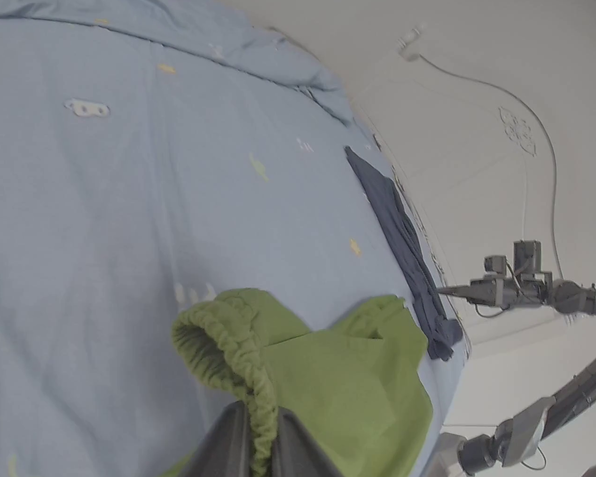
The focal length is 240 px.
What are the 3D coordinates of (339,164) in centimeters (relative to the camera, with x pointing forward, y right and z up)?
(61.0, 10.4, 18.4)

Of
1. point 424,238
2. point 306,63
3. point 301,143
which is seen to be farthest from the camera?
point 424,238

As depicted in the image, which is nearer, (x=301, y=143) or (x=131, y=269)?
(x=131, y=269)

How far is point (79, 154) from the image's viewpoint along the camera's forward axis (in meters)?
0.168

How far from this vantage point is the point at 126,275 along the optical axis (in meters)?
0.155

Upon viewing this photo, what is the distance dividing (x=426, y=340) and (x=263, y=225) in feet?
1.193

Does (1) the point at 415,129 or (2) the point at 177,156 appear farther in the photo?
(1) the point at 415,129

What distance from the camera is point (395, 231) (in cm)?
66.6

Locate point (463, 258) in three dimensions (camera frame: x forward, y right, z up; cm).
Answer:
(88.0, 65.8, -5.9)

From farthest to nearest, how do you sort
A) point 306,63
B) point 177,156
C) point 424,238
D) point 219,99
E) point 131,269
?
point 424,238 > point 306,63 > point 219,99 > point 177,156 > point 131,269

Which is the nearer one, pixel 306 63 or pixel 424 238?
pixel 306 63

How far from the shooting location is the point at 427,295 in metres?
0.626

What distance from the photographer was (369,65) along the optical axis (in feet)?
3.843

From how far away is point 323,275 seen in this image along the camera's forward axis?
0.336 meters

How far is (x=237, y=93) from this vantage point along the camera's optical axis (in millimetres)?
437

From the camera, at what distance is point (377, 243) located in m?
0.546

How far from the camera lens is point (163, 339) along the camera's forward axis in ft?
0.501

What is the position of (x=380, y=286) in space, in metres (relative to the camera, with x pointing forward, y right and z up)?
(0.459, 0.162, -0.088)

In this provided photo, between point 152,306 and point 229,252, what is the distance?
3.84 inches

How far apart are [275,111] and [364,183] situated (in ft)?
0.971

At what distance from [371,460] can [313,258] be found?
0.272 metres

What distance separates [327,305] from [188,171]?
0.778 feet

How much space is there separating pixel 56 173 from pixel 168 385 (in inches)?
7.93
